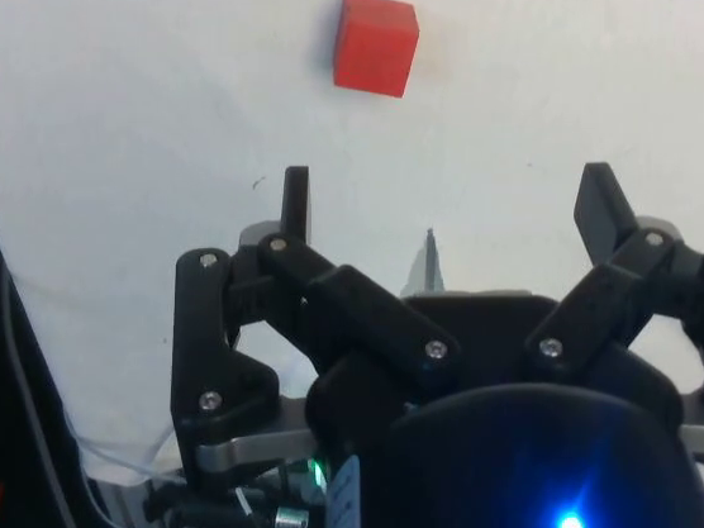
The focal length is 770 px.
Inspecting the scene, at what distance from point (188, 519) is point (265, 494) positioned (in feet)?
0.311

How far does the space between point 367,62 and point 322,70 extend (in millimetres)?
67

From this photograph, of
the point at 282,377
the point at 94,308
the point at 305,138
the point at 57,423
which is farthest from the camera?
the point at 57,423

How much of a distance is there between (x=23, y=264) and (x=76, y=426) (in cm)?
22.7

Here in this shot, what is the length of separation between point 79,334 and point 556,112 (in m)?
0.488

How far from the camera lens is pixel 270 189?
65.0 cm

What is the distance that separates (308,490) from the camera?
2.935ft

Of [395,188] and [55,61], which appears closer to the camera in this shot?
[55,61]

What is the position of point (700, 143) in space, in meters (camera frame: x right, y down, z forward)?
(0.281, -0.097, 0.630)

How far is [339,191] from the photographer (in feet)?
2.141

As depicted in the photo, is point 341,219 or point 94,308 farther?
point 94,308

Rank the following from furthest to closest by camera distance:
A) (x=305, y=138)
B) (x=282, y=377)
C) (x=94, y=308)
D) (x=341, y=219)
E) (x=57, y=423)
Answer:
1. (x=57, y=423)
2. (x=282, y=377)
3. (x=94, y=308)
4. (x=341, y=219)
5. (x=305, y=138)

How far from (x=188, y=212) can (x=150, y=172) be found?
0.047 meters

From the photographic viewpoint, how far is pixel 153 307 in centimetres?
73.3

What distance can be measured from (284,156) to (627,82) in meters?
0.272

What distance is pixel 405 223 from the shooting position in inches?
26.54

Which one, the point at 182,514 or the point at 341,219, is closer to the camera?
the point at 341,219

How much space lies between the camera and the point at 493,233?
0.683 meters

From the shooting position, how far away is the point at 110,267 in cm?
70.2

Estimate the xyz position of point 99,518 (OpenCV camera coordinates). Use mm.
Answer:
(-322, 325, 979)

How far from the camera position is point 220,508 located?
88.6 centimetres

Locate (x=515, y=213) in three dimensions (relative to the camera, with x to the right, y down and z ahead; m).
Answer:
(0.142, -0.044, 0.669)

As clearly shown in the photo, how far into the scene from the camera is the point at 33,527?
41.70 inches
